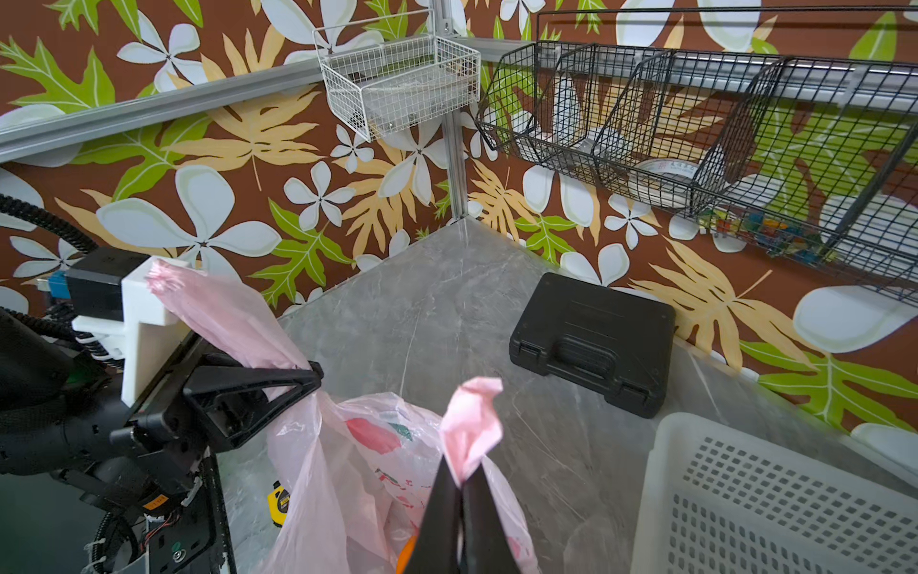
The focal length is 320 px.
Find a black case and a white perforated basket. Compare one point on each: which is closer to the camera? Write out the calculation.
Black case: at (591, 333), depth ~ 52.4 cm
White perforated basket: at (380, 72), depth ~ 65.4 cm
Depths: 52.4 < 65.4
Closer: black case
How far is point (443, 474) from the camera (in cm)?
8.2
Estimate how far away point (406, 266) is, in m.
0.81
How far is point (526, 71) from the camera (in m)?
0.60
